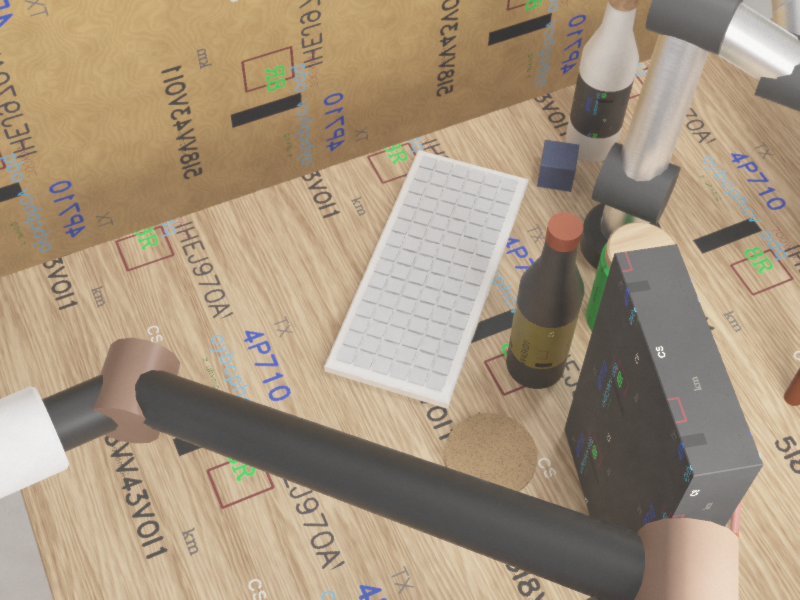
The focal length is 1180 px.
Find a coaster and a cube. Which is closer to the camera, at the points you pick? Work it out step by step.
Coaster: pixel (493, 450), depth ≈ 113.9 cm
Cube: pixel (558, 165), depth ≈ 129.3 cm
Depths: 113.9 < 129.3
Closer to the camera: coaster
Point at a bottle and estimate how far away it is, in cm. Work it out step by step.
Location: (547, 307)
Opposite edges: (517, 294), (580, 306)
Apparent size = √((580 - 517)² + (306 - 294)²) = 64 px
Real size ≈ 5.8 cm
Distance from the camera = focal length × real size / apparent size = 1180 × 5.8 / 64 = 106.9 cm
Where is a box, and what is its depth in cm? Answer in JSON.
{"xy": [657, 403], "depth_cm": 86.0}
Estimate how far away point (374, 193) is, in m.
1.317
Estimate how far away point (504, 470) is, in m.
1.128
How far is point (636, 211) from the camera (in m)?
1.172
